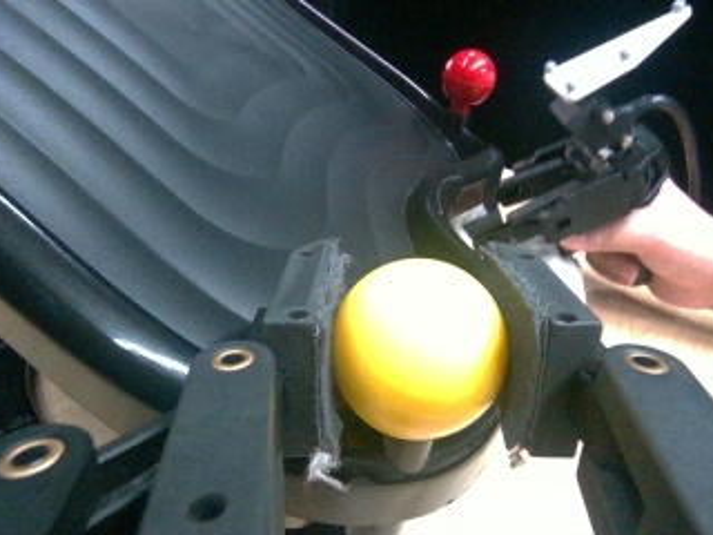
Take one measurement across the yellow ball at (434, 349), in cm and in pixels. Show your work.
Real span: about 3.0 cm
Edges: (335, 349), (506, 349)
Span in pixels = 506 - 335 = 171 px
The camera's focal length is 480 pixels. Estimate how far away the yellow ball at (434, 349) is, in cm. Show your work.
Depth = focal length * real span / span in pixels = 480 * 3.0 / 171 = 8.4 cm
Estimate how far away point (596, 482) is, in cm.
6.7
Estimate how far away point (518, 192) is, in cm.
33.9
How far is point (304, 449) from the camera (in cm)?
7.7
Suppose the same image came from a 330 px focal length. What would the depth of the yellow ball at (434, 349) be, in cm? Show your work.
Depth = focal length * real span / span in pixels = 330 * 3.0 / 171 = 5.8 cm
